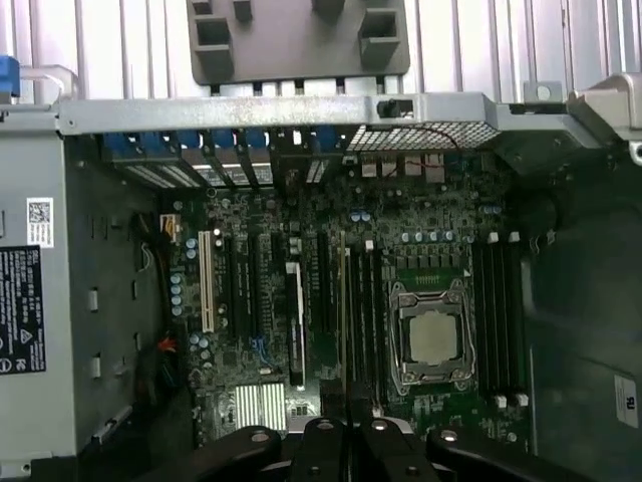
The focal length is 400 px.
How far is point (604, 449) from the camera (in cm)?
28.2
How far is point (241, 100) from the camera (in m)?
0.20
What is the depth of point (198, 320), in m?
0.34
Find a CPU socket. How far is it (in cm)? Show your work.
Pixel: (431, 336)
Endpoints: (429, 293), (434, 383)
Apparent size = √((434 − 429)² + (383 − 293)²) = 90 px
Physical size ≈ 8.2 cm
Depth = focal length × physical size ÷ apparent size = 400 × 8.2 ÷ 90 = 36.4 cm
